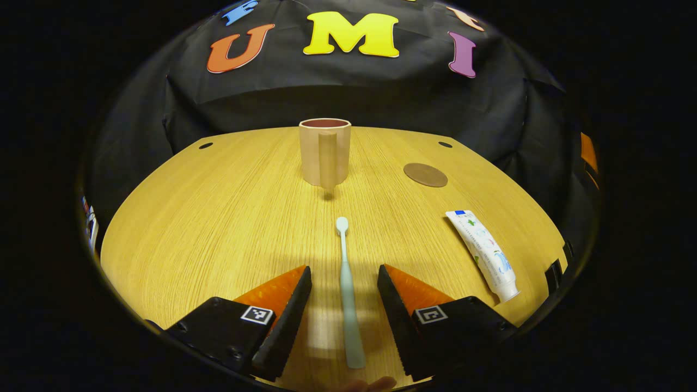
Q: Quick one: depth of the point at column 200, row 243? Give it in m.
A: It's 0.154 m away.
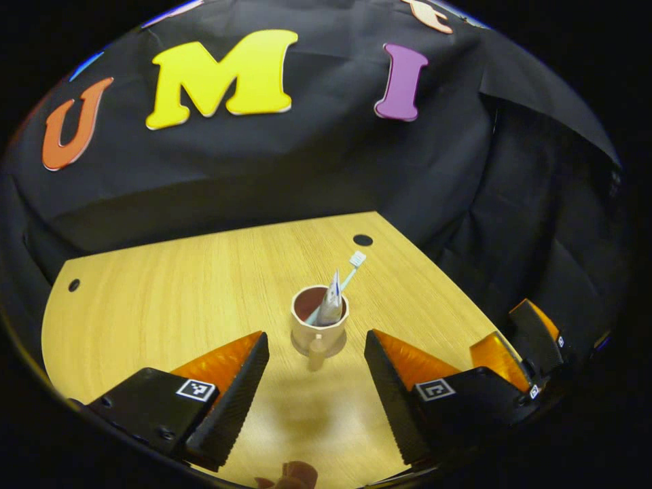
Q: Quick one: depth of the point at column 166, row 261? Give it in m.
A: It's 0.366 m away.
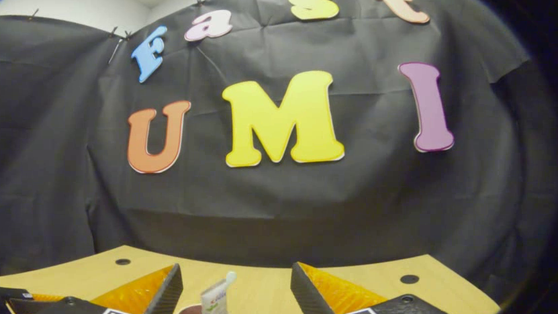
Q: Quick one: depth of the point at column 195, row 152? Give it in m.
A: It's 0.689 m away.
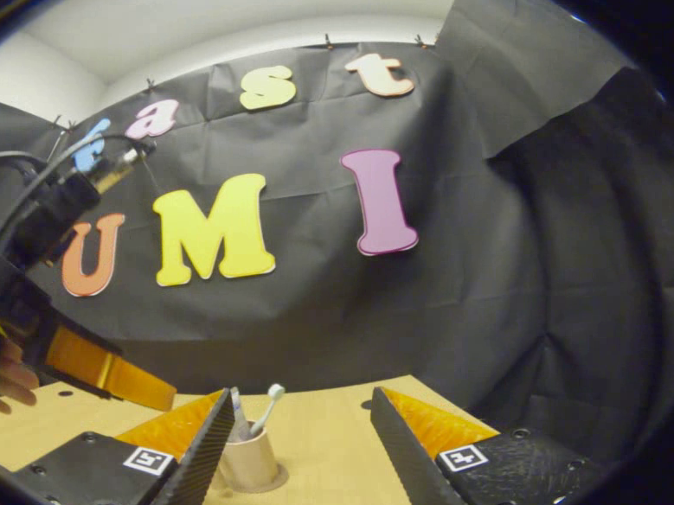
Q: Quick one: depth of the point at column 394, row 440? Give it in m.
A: It's 0.098 m away.
